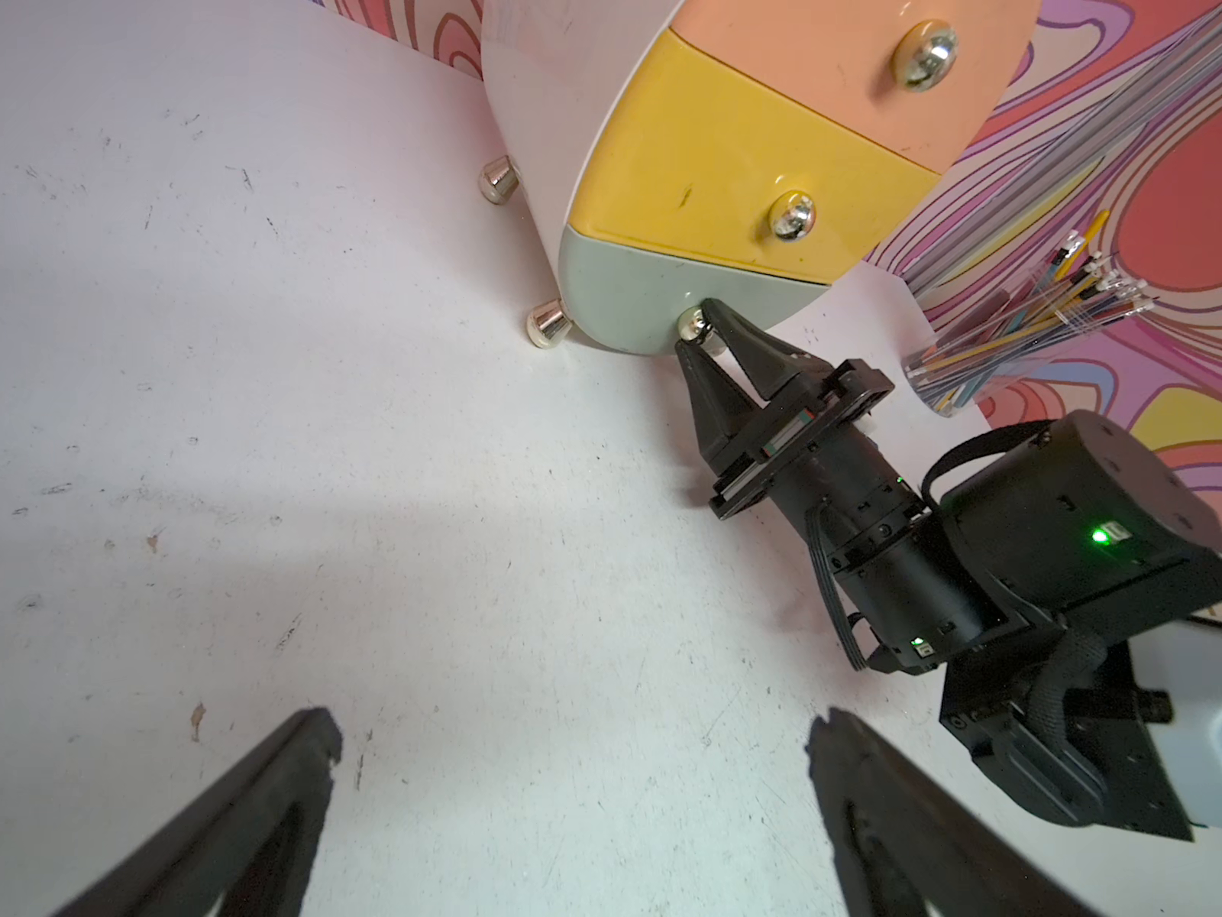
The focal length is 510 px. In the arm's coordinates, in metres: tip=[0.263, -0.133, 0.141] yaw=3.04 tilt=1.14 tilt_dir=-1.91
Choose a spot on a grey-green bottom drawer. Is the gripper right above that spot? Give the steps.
Grey-green bottom drawer: at (636, 310)
Where the gripper would land: (408, 788)
Offset right in the picture: about 0.078 m
Offset up in the picture: about 0.218 m
Picture right, in the arm's axes = (cos(yaw), sin(yaw)) = (cos(3.04), sin(3.04)) = (-0.995, 0.101)
Picture up, in the arm's axes = (-sin(yaw), cos(yaw)) = (-0.101, -0.995)
Move = offset right * picture right + offset up * picture up = 0.078 * (-0.995, 0.101) + 0.218 * (-0.101, -0.995) = (-0.100, -0.209) m
Goal = tip + move = (0.263, -0.133) + (-0.100, -0.209) = (0.163, -0.342) m
Length of the move = sqrt((-0.100)^2 + (-0.209)^2) = 0.232 m
Lined up (within 0.02 m)? 0.232 >= 0.02, so no
